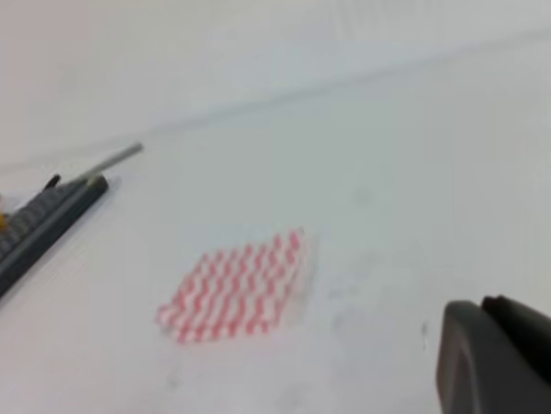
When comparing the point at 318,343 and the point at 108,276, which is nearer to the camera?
the point at 318,343

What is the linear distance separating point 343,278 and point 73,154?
619mm

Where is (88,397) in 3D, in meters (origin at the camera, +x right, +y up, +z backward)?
(-0.136, -0.138, -0.415)

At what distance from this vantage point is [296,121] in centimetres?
72.4

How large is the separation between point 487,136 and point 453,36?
0.661 ft

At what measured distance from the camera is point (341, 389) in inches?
13.58

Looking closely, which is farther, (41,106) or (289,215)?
(41,106)

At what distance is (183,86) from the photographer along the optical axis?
0.803 meters

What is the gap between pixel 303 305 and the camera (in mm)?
422

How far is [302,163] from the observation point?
0.620m

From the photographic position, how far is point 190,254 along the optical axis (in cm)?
54.2

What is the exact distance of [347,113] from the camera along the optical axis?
2.253ft

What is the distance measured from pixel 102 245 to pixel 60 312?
0.341 feet

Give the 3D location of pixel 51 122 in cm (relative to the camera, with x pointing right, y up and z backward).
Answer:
(-34.7, 13.0, -89.8)

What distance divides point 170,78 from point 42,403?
0.494m

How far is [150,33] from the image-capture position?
0.772 metres

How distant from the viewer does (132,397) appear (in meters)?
0.399

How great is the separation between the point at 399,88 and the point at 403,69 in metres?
0.033

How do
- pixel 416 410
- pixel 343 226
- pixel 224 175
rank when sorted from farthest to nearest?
pixel 224 175
pixel 343 226
pixel 416 410

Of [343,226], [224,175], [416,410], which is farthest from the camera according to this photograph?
[224,175]

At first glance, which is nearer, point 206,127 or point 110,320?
point 110,320

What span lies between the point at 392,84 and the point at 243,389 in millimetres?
461

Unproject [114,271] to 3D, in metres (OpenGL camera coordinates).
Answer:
(-0.157, -0.063, -0.563)
